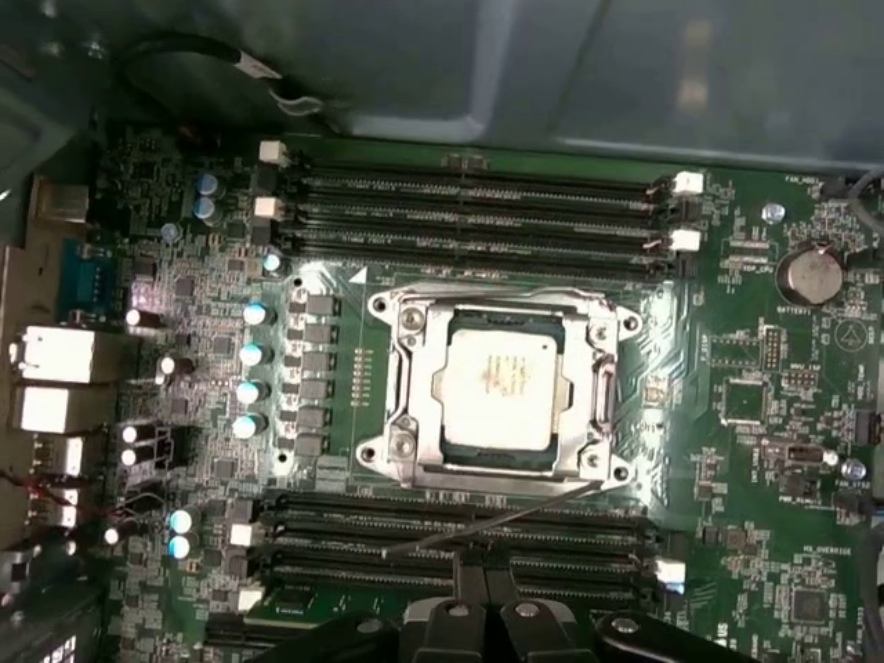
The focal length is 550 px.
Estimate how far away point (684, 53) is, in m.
0.141
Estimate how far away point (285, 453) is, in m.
0.205
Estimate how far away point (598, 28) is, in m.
0.133
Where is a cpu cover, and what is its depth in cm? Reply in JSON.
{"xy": [604, 370], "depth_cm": 20.0}
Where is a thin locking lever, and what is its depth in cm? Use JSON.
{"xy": [497, 520], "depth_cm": 19.9}
